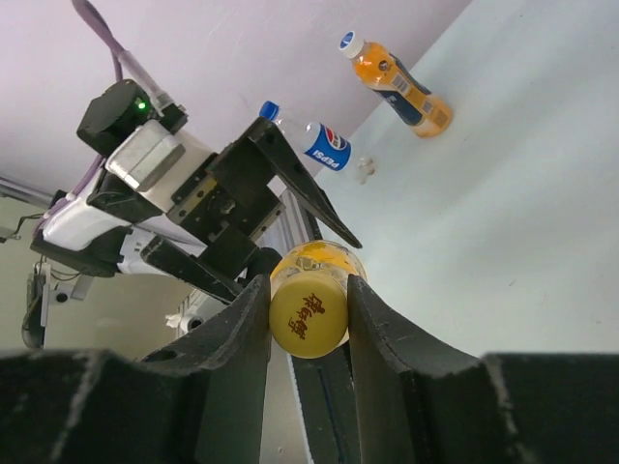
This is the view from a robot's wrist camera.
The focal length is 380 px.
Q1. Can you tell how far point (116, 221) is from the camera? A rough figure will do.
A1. Around 460 mm.

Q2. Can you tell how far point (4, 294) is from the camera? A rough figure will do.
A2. Around 958 mm.

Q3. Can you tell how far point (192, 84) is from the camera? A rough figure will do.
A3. Around 726 mm.

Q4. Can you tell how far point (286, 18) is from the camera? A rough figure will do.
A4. Around 683 mm.

